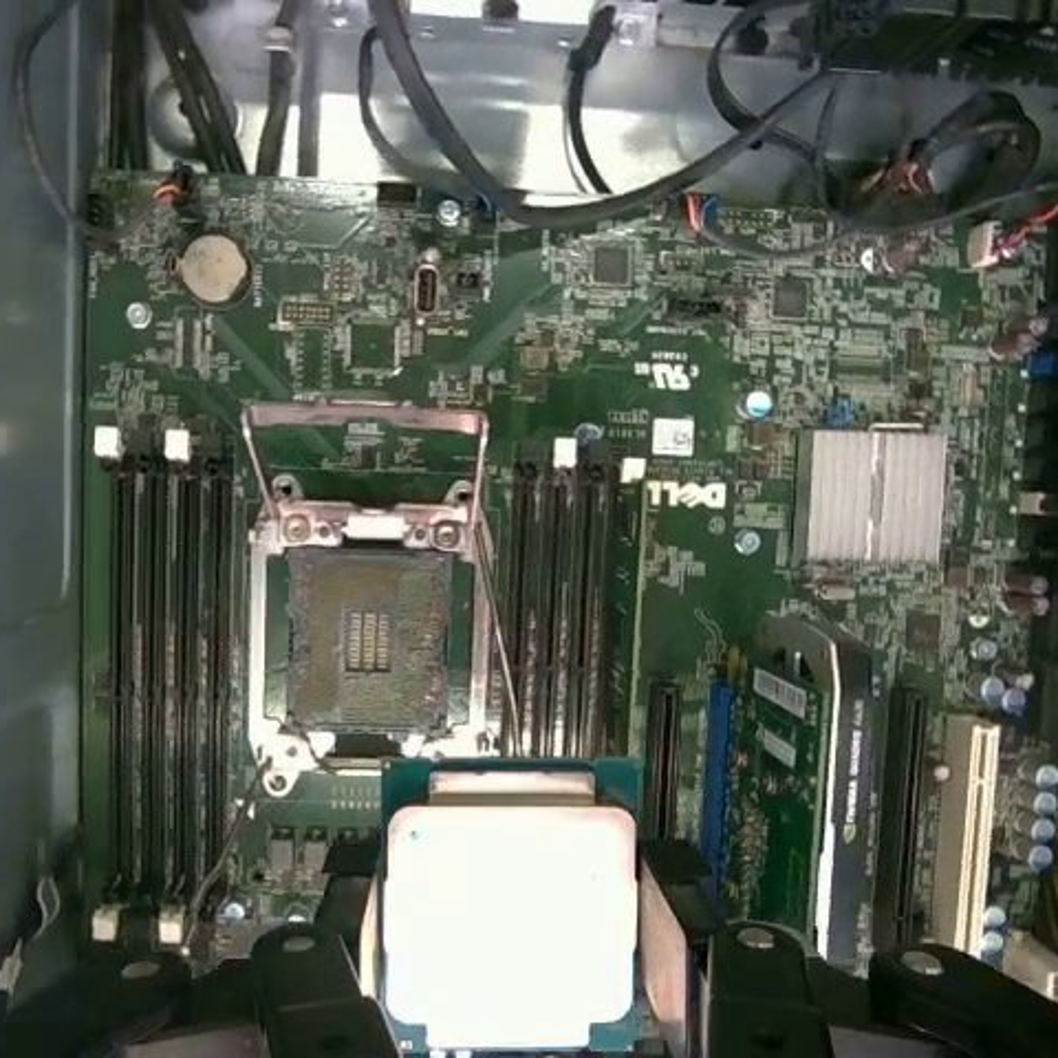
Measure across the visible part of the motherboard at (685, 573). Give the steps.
Actual size ≈ 30.6 cm
Endpoints: (84, 565), (1040, 578)
Apparent size = √((1040 − 84)² + (578 − 565)²) = 956 px
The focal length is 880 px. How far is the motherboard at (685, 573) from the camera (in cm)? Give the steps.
Distance = focal length × actual size / apparent size = 880 × 30.6 / 956 = 28.2 cm
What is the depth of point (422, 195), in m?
0.273
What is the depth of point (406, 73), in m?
0.207
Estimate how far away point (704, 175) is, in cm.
26.5
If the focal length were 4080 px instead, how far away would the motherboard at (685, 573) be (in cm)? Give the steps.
Distance = focal length × actual size / apparent size = 4080 × 30.6 / 956 = 130.6 cm
